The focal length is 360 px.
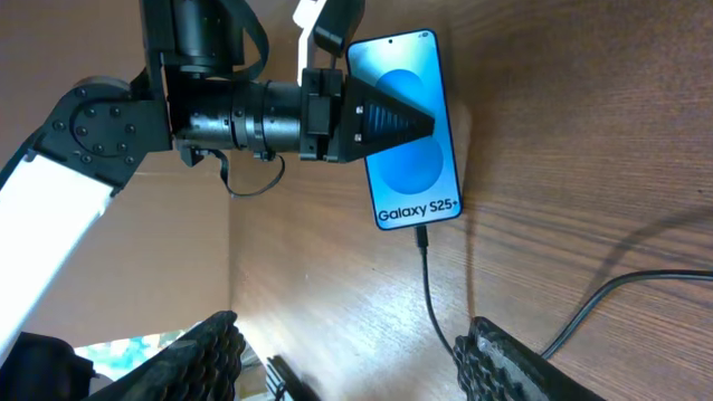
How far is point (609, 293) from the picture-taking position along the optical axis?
0.223 metres

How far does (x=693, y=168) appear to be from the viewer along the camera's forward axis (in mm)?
190

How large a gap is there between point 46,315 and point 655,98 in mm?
1067

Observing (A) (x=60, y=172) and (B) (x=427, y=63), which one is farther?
(B) (x=427, y=63)

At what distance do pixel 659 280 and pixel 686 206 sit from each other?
4.4cm

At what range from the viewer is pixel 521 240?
10.70 inches

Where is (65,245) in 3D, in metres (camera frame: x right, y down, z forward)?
(-0.208, 0.032, 0.255)

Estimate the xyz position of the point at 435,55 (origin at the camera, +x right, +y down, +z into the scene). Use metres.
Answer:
(0.064, -0.117, 0.292)

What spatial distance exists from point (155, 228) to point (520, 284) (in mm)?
871

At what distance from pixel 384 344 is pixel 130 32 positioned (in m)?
0.820

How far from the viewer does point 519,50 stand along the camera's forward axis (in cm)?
27.0

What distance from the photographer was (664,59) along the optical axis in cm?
19.9

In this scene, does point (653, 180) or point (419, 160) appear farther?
point (419, 160)

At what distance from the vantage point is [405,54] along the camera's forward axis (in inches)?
11.53

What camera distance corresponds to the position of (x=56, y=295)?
78.6 centimetres

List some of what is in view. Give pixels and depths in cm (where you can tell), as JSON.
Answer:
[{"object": "phone", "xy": [418, 179], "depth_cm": 30.8}, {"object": "cable", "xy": [426, 278]}]

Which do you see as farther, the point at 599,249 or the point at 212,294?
the point at 212,294

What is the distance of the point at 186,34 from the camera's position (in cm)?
25.1
